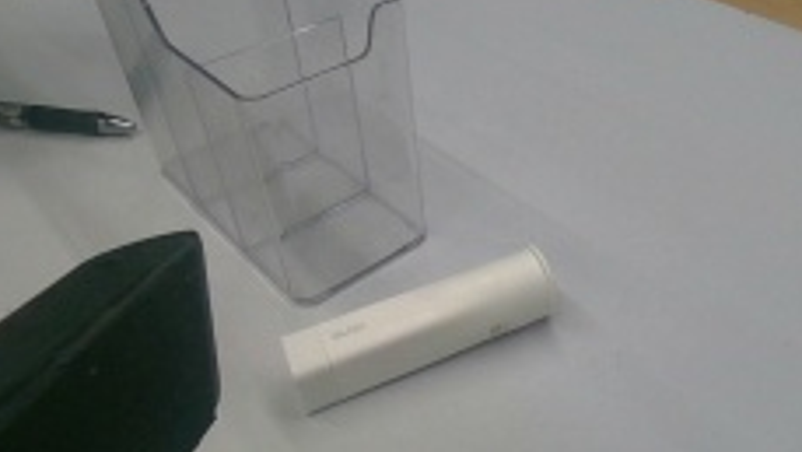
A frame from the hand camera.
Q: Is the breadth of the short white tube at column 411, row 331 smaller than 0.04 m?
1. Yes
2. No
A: 1. Yes
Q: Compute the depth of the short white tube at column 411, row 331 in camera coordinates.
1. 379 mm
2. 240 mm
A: 2. 240 mm
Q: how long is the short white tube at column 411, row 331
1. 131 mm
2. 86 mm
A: 2. 86 mm
